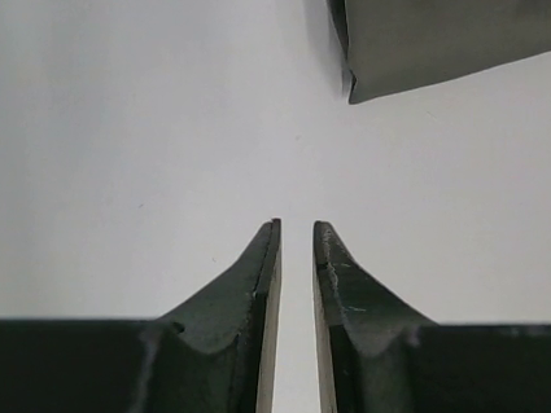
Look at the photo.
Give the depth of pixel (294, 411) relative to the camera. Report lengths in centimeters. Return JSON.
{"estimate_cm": 36.6}
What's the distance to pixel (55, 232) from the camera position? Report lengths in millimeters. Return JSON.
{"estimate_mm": 298}
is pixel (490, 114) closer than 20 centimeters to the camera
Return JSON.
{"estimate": false}
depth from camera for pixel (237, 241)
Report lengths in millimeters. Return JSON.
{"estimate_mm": 321}
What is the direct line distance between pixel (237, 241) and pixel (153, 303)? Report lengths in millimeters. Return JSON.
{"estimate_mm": 65}
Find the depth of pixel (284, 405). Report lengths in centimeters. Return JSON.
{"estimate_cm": 36.3}
